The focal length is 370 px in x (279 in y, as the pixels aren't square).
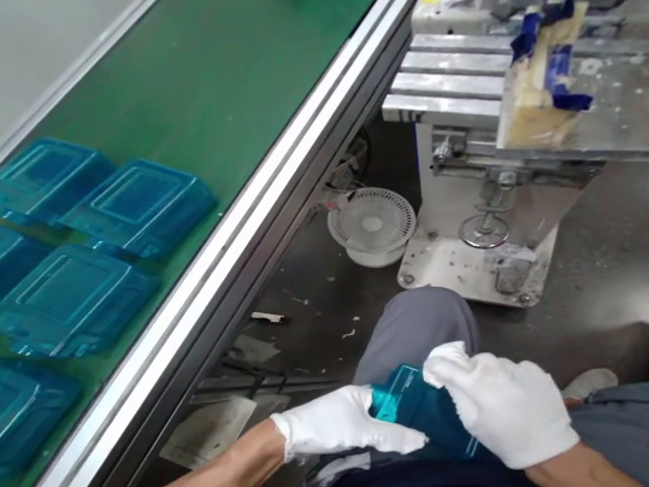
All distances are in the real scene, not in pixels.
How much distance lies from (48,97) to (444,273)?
89.5 centimetres

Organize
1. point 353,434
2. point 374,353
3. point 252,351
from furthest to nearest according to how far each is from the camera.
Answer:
point 252,351 > point 374,353 > point 353,434

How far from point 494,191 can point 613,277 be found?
2.601 feet

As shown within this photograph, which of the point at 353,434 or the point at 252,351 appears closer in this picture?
the point at 353,434

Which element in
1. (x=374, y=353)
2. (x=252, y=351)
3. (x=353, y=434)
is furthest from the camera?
(x=252, y=351)

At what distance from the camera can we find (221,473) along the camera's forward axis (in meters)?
0.281

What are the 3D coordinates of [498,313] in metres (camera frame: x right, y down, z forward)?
(0.528, 0.275, 1.038)

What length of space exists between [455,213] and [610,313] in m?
0.624

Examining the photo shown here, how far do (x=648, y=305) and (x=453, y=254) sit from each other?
625 millimetres

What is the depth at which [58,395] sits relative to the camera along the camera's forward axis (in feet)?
1.187

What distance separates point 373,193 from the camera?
107.2cm

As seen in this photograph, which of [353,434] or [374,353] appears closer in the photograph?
[353,434]

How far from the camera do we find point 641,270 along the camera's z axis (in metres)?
1.017

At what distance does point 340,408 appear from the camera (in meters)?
0.323

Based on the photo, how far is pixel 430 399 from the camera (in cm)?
36.2

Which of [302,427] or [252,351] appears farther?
[252,351]

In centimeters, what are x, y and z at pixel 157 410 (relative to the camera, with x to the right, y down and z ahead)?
(-16.3, 22.0, 36.9)

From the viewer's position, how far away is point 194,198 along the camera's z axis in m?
0.422

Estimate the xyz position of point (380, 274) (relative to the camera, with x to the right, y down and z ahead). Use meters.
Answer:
(0.190, 0.133, 1.191)

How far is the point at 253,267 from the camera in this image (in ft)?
1.439

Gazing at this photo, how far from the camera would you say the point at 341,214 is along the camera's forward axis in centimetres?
111.2

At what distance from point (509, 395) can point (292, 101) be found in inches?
19.62

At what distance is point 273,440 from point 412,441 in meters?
0.122
